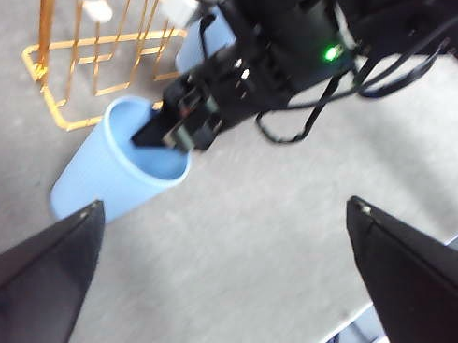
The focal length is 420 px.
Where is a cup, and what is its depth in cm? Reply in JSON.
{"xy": [117, 172], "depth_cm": 31.5}
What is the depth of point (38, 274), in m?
0.093
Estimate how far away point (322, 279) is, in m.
0.447
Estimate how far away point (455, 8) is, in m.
0.274
